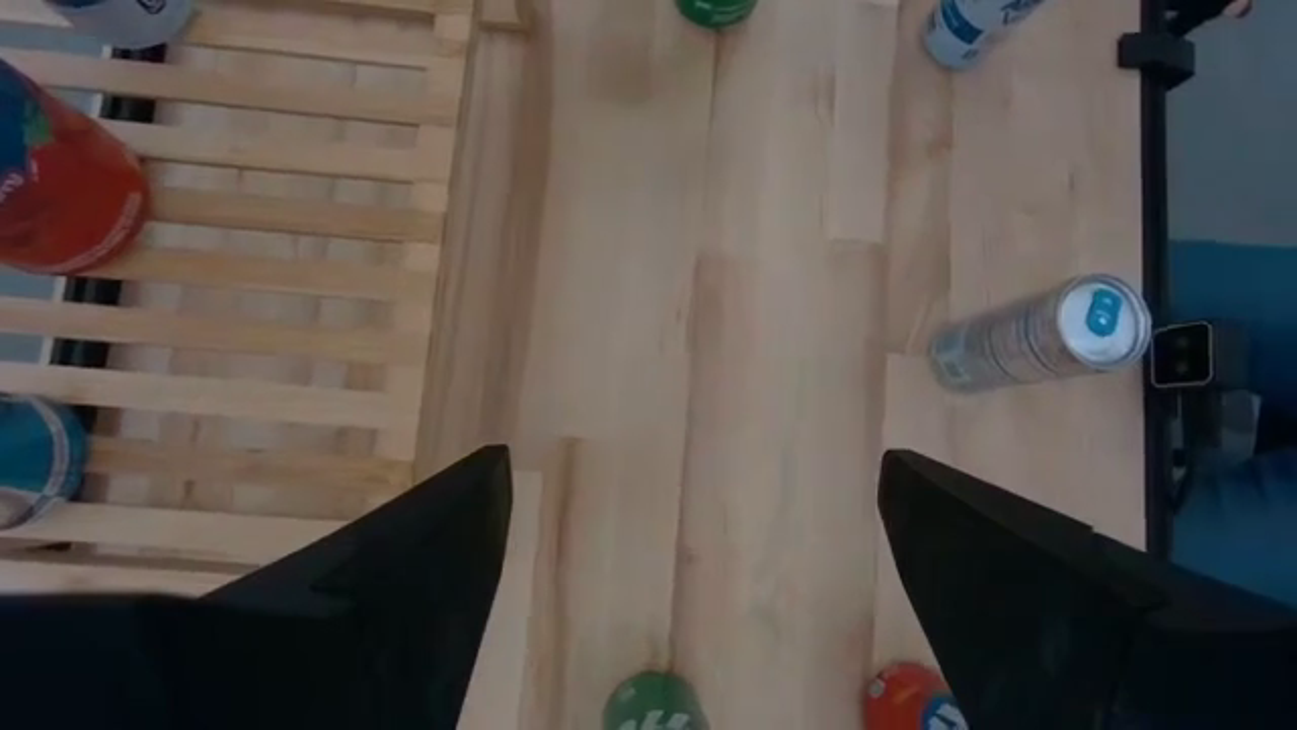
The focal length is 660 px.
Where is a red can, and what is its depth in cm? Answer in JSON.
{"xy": [73, 183], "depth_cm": 23.3}
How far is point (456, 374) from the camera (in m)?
0.44
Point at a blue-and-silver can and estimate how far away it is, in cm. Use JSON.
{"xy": [1069, 333], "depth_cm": 33.6}
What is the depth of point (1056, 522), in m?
0.08
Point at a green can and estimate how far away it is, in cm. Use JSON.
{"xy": [655, 700], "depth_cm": 37.5}
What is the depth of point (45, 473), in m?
0.24
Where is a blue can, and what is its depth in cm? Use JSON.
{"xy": [43, 434], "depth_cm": 24.1}
